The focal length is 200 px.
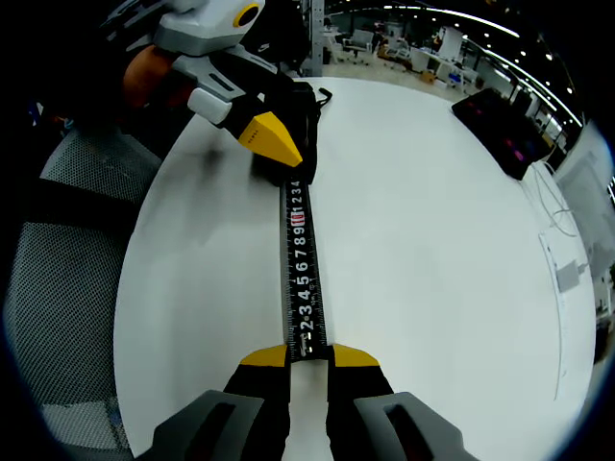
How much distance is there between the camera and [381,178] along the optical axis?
0.193m

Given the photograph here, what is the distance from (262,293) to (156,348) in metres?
0.113

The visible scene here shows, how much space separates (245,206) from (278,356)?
14.0cm

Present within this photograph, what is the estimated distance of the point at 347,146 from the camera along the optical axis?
21.8cm

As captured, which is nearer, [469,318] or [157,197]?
[469,318]

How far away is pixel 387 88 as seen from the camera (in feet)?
1.083

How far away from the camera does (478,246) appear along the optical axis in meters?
0.157

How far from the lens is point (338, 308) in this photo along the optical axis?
138 mm

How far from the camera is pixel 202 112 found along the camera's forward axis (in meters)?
0.115

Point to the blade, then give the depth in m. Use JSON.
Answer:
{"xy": [300, 273], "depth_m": 0.126}

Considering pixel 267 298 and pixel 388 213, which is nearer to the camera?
pixel 267 298

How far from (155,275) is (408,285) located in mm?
224

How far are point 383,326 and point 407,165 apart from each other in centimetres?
17.6

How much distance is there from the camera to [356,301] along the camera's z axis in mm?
140

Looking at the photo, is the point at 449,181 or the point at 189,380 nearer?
the point at 189,380

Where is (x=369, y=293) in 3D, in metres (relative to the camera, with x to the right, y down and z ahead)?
(0.044, 0.035, 0.142)

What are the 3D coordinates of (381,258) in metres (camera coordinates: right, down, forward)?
(0.056, 0.011, 0.154)

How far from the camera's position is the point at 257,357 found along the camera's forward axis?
3.32 inches
